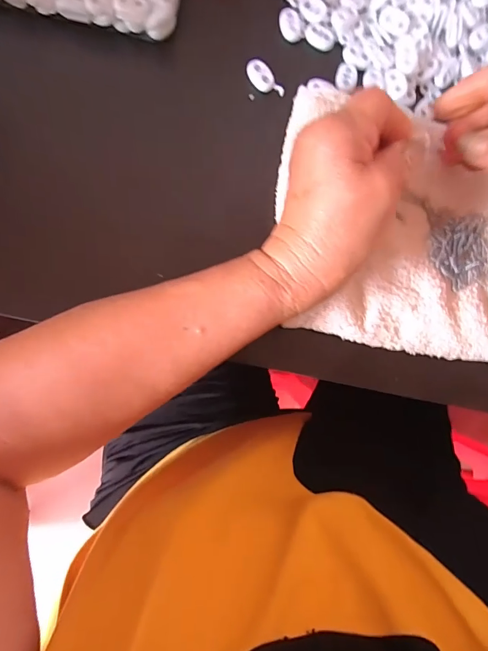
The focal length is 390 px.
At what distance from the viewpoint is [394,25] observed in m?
0.299

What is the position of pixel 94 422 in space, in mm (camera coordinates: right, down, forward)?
(-82, 53, 216)

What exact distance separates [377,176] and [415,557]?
198mm

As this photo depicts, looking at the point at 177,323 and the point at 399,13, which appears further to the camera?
the point at 399,13

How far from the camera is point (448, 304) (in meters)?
0.271

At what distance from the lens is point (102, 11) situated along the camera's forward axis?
0.860 ft

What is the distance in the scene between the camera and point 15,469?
212 mm

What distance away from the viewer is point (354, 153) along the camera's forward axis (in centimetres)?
19.5

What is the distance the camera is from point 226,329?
213mm

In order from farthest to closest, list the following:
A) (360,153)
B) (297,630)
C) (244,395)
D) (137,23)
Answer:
1. (244,395)
2. (137,23)
3. (360,153)
4. (297,630)

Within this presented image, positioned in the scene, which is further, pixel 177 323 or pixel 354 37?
pixel 354 37

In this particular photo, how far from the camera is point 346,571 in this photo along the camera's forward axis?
198 mm

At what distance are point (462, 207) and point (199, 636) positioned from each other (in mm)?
302

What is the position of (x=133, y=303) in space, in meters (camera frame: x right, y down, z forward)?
(-0.060, -0.012, 0.215)

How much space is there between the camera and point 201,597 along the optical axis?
6.86 inches

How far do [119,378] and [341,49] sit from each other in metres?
0.292

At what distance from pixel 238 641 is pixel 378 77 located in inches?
14.05

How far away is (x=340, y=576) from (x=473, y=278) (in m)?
0.214

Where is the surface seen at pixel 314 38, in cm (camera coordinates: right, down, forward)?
(5.3, -21.8, 29.9)

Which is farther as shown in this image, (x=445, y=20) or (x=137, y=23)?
(x=445, y=20)

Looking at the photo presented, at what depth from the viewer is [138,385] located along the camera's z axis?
212mm

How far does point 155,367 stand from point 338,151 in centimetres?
14.4

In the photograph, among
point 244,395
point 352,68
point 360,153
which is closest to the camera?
point 360,153
